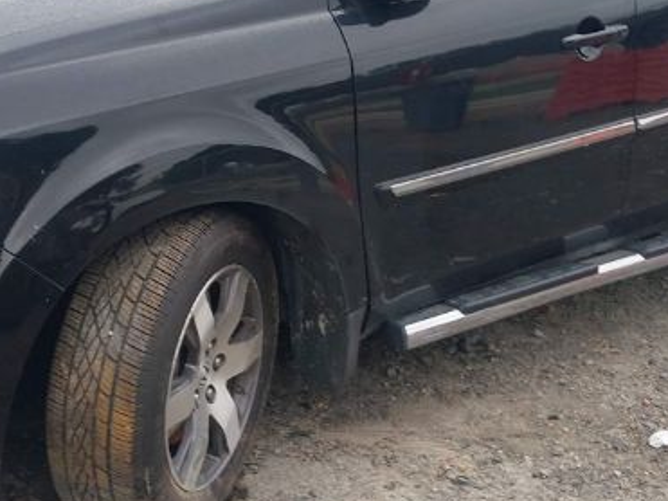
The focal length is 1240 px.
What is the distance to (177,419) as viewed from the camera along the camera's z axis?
9.52 ft

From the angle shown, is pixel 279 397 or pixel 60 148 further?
pixel 279 397

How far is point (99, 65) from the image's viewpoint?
8.59 ft

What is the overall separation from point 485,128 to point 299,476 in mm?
1060

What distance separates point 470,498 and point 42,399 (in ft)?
3.82

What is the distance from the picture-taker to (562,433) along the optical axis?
12.2ft

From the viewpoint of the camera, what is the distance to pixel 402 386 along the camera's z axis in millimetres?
3962

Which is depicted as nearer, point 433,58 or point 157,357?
point 157,357

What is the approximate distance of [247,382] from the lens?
316cm

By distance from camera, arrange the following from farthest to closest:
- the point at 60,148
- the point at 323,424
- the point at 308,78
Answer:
1. the point at 323,424
2. the point at 308,78
3. the point at 60,148

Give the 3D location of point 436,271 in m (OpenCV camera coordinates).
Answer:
(0.28, 0.06, 3.42)

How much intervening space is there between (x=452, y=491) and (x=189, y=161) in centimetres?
122

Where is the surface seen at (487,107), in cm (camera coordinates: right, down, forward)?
(41, -39, 336)

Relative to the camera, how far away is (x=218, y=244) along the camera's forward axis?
2.83 m

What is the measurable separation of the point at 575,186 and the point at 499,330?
880mm

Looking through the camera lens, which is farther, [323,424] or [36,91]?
[323,424]

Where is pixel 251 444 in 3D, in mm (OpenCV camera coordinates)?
(-218, 505, 3250)

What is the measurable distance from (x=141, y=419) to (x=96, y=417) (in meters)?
0.10

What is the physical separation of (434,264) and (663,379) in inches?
46.4

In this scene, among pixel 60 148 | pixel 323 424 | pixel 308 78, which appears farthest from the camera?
pixel 323 424

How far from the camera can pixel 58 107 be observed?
8.26 ft

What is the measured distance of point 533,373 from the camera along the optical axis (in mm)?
4131

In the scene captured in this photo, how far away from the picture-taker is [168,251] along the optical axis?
2.74m
